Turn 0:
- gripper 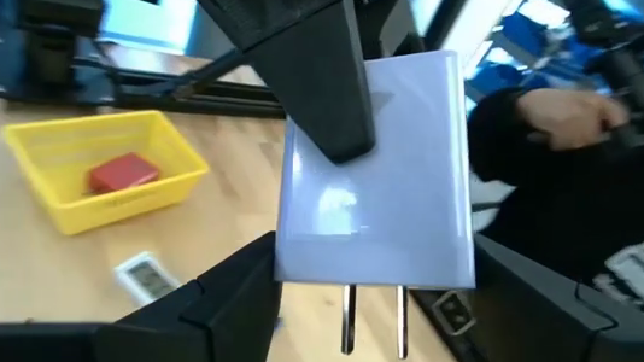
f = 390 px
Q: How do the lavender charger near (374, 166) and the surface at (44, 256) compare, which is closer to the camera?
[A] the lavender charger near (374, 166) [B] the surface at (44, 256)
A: [A]
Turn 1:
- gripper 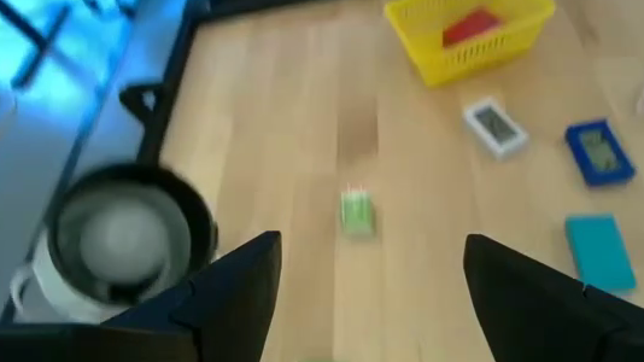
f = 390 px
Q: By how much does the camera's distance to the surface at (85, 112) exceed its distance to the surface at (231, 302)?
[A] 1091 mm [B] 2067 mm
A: [B]
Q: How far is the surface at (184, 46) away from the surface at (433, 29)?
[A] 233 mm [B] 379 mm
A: [B]
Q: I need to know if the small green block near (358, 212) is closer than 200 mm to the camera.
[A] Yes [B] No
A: [B]
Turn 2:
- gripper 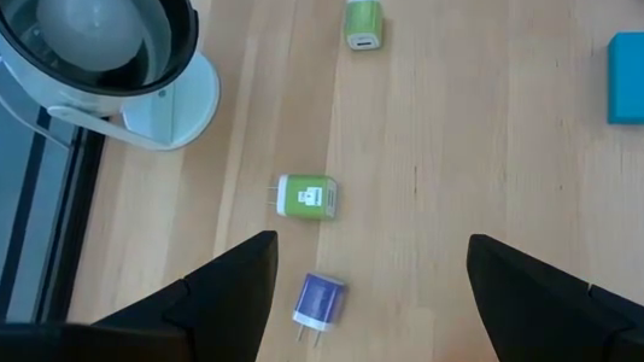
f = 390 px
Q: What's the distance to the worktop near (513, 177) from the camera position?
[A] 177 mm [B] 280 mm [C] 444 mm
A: [B]
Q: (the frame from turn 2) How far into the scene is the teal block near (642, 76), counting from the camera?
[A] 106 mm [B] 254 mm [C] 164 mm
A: [B]
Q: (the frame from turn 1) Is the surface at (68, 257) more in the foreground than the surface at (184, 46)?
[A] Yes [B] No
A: [A]
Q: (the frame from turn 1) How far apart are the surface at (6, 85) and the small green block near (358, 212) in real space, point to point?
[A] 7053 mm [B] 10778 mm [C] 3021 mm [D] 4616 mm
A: [C]
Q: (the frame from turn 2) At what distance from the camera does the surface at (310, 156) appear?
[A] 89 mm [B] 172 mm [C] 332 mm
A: [C]
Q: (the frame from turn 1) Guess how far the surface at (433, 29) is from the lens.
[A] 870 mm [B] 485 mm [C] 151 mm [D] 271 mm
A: [B]
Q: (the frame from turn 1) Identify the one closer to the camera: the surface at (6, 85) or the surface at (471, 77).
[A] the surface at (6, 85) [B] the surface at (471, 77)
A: [B]
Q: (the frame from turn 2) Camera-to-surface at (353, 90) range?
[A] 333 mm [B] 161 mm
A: [A]
